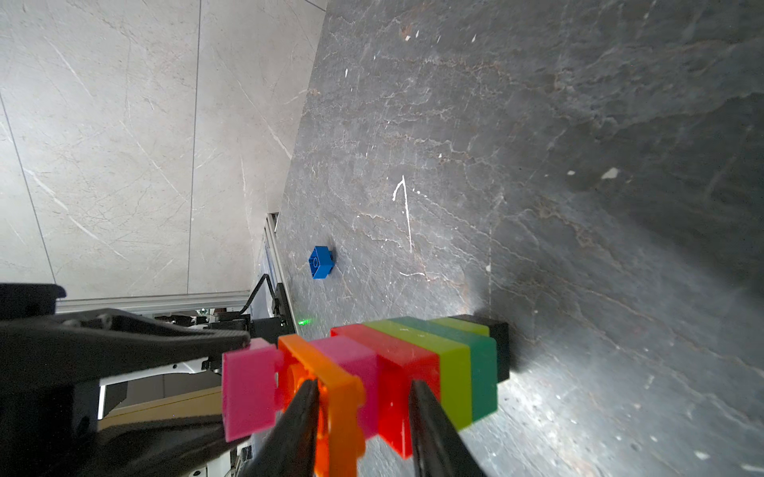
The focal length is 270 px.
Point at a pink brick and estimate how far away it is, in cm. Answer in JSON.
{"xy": [248, 392], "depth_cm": 12.1}
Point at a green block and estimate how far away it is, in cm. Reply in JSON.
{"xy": [450, 363], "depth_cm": 12.1}
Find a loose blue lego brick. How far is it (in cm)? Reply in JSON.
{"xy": [320, 262], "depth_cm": 36.4}
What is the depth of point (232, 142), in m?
0.58
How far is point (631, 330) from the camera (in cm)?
12.0
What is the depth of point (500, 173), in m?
0.17
